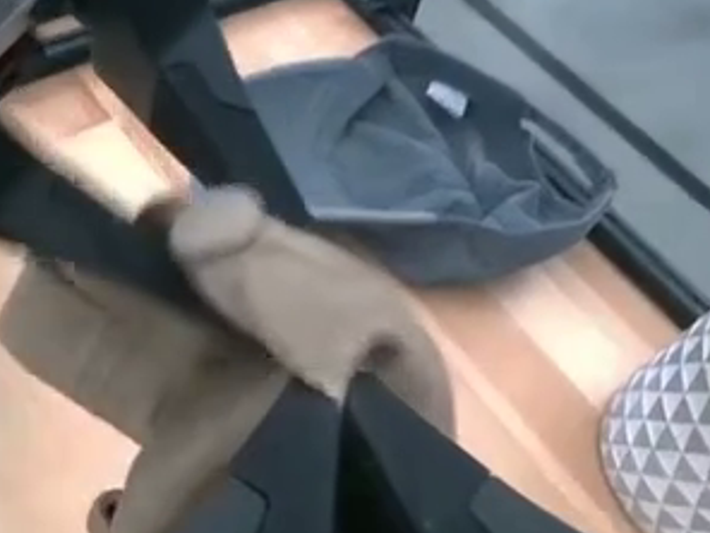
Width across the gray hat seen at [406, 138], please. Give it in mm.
Around 237 millimetres.
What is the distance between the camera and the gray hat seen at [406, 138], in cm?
Around 56.6 centimetres.
